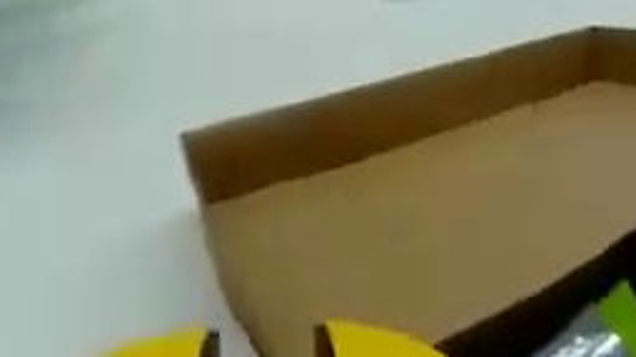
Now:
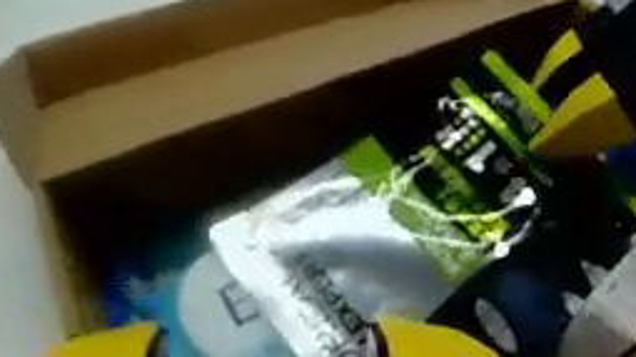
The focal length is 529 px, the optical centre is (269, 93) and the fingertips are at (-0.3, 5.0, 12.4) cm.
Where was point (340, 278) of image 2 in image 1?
out of view
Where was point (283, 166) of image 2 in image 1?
[537, 316]
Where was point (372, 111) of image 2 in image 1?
[619, 257]
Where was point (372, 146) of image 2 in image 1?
[627, 293]
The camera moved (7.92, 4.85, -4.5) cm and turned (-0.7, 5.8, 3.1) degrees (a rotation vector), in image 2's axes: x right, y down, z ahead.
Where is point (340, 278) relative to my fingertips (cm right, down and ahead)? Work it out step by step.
Match in image 1: out of view, so can't triangulate
Depth by eye ≈ 18.9 cm
Right of the camera ≈ 2.7 cm
Down from the camera ≈ 7.0 cm
From the fingertips = (right, down, depth) - fingertips = (2.7, 7.0, 18.9) - (-0.3, 5.0, 12.4) = (3.0, 2.0, 6.5) cm
Between the fingers? no
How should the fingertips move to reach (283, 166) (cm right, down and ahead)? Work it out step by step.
Match in image 1: (537, 316)
Lens distortion: too large to triangulate
Depth by eye ≈ 21.8 cm
Right of the camera = (x - centre x) · depth / focal length = (283 - 269) · 21.8 / 529 = 0.6 cm
Down from the camera = (y - centre y) · depth / focal length = (166 - 93) · 21.8 / 529 = 3.0 cm
From the fingertips = (right, down, depth) - fingertips = (0.6, 3.0, 21.8) - (-0.3, 5.0, 12.4) = (0.9, -2.0, 9.4) cm
Between the fingers? no
